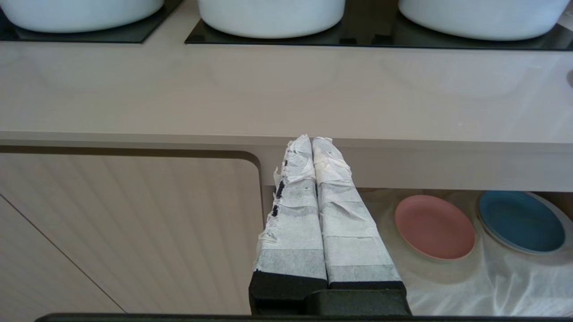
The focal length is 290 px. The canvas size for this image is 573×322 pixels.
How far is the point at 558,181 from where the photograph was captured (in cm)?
41.5

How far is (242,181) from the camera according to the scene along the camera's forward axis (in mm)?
410

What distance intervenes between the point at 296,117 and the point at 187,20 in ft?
1.400

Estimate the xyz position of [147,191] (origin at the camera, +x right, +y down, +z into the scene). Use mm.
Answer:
(-209, 38, 430)

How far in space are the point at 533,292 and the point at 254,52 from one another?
82.5 centimetres

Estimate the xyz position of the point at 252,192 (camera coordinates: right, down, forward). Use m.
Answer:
(-0.051, 0.038, 0.424)

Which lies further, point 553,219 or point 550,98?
point 553,219

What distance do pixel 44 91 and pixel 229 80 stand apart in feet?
0.910

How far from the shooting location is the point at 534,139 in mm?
364

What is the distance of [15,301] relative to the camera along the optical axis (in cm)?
77.0

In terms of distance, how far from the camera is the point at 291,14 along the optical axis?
0.526 metres

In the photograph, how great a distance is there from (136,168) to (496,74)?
1.915ft

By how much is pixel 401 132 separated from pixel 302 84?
16.8 cm

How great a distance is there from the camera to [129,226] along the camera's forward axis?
49.4cm

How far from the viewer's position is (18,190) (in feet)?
1.444

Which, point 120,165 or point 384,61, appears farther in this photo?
point 384,61

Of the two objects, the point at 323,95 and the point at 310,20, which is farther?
the point at 310,20

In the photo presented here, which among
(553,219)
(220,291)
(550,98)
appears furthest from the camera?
(553,219)

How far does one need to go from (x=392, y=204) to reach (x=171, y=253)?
577 millimetres

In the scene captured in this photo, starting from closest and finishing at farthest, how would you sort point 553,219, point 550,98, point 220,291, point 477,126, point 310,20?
1. point 477,126
2. point 550,98
3. point 310,20
4. point 220,291
5. point 553,219

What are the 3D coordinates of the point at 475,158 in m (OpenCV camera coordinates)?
(0.250, -0.011, 0.384)

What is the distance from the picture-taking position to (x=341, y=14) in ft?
1.986

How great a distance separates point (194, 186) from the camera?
419 mm
